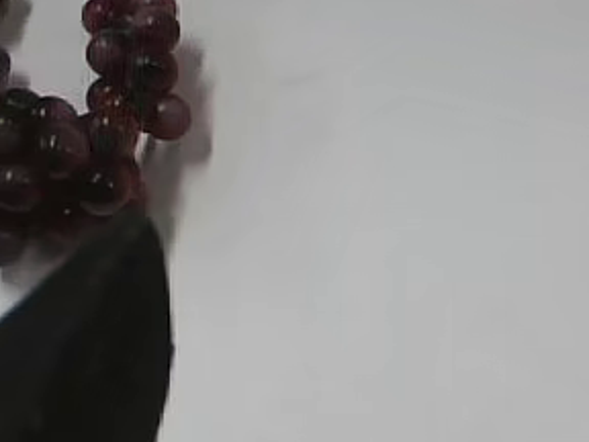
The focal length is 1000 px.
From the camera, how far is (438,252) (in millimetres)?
384

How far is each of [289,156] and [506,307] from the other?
109mm

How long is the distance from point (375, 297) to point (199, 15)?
16.4 centimetres

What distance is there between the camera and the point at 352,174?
0.407 m

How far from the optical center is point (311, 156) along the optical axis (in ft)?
1.356

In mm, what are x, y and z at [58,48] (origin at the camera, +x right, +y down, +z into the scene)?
(-104, -77, 456)

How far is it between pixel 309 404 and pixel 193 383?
0.141 feet

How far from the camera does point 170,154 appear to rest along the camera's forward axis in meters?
0.421

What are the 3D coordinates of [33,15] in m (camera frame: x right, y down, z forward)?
(-0.118, -0.094, 0.468)

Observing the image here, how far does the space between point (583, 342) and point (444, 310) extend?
0.168 feet

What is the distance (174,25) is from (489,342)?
7.02 inches

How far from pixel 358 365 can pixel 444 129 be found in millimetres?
106

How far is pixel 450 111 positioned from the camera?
16.41 inches

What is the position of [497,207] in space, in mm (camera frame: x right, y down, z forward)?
(79, -5, 390)

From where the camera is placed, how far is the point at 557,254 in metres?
0.377

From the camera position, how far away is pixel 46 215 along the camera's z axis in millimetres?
384

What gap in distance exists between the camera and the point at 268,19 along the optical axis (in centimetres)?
45.3

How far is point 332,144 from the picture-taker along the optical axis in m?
0.416
